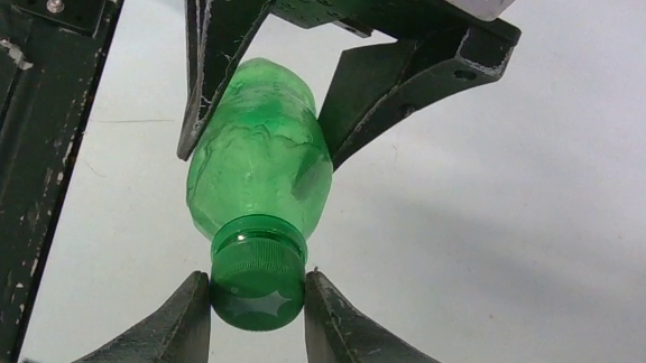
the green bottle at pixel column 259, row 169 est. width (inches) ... 2.1
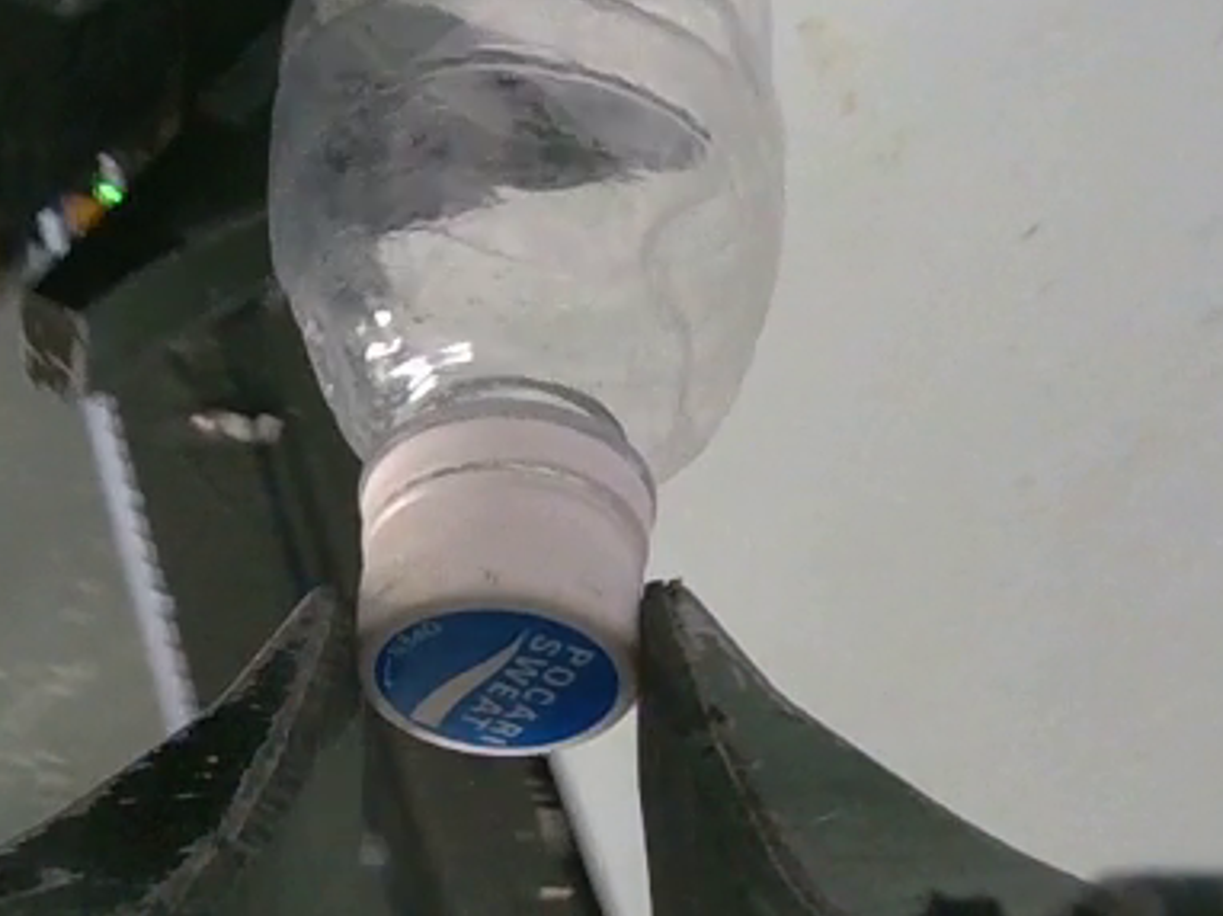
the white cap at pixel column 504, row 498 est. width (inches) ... 1.0
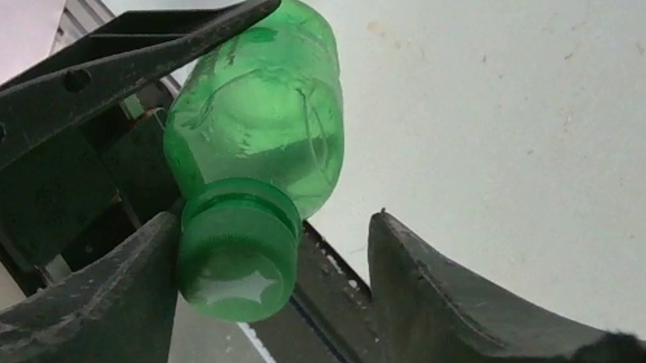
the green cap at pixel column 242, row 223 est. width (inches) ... 1.1
